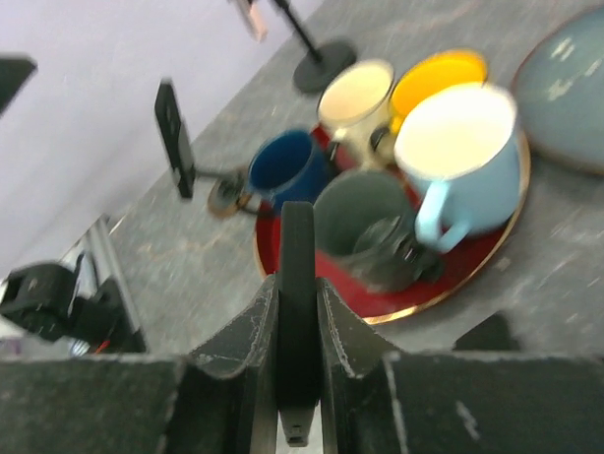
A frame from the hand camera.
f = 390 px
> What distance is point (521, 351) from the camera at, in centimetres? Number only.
28.4
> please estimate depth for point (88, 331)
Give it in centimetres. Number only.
52.2
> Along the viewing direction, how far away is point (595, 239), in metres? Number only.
0.295
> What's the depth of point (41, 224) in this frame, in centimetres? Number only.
75.3
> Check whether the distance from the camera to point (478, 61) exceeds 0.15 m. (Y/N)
Y
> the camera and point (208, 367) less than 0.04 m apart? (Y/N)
N
